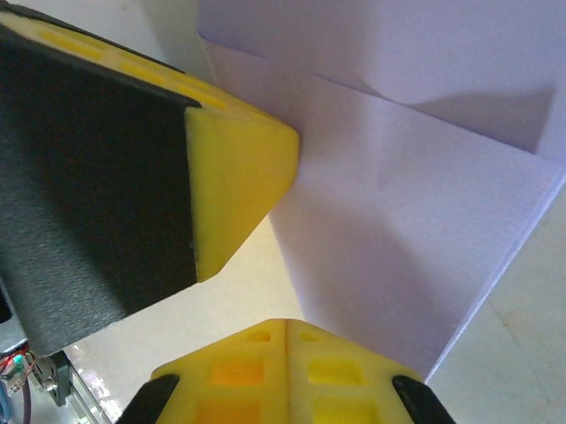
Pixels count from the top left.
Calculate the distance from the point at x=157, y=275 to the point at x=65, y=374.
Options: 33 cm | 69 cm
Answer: 33 cm
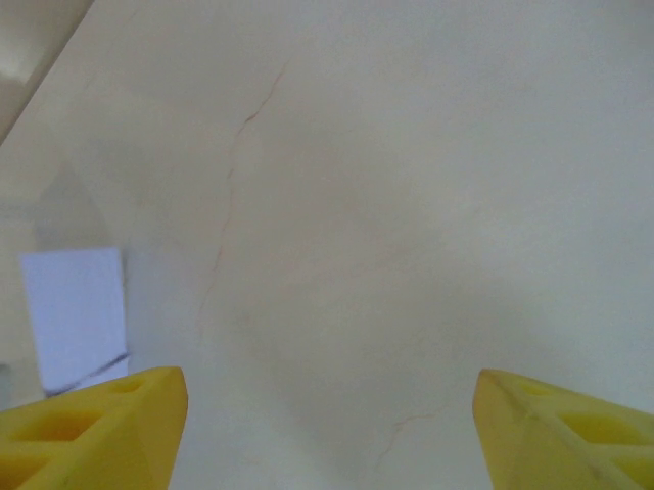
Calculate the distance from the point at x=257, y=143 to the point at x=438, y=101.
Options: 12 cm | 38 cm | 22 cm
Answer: 12 cm
